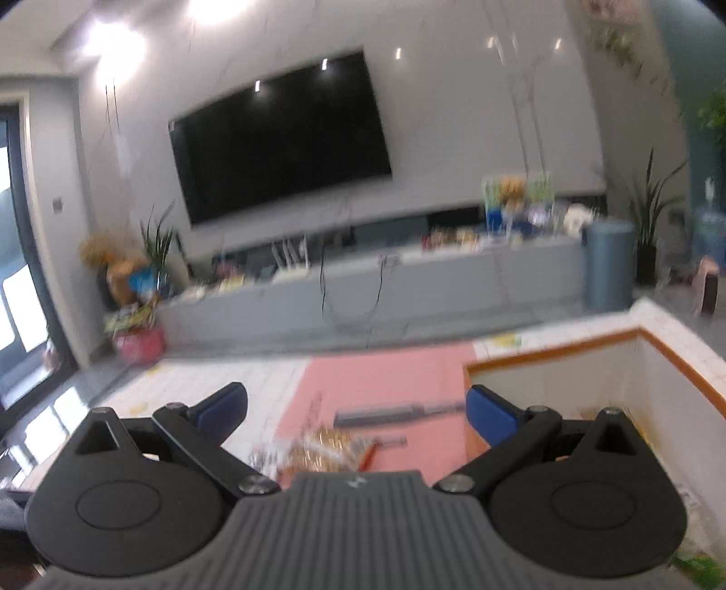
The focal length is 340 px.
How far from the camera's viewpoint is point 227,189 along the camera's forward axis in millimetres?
1644

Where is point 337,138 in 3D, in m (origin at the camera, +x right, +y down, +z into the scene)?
(-0.097, -0.793, 1.463)

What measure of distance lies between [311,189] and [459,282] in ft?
2.730

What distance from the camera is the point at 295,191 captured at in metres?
1.598

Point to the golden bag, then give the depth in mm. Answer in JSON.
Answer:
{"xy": [329, 450], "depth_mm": 331}

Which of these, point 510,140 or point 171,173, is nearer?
point 510,140

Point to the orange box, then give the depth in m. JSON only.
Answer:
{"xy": [567, 352], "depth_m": 0.279}

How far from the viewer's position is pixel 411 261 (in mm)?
1492

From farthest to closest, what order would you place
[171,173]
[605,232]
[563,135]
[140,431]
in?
1. [171,173]
2. [563,135]
3. [605,232]
4. [140,431]

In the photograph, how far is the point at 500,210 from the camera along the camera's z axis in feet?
4.987

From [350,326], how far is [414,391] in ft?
3.892

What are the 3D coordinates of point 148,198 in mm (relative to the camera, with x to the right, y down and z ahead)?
(-1362, -702, 1820)

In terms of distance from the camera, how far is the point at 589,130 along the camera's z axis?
1284mm

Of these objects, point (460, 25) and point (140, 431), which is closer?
point (140, 431)

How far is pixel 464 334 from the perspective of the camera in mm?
1389

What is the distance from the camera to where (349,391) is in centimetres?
49.7

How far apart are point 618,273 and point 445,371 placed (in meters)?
1.176

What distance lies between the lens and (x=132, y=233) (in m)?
1.951

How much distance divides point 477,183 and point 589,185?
2.125ft
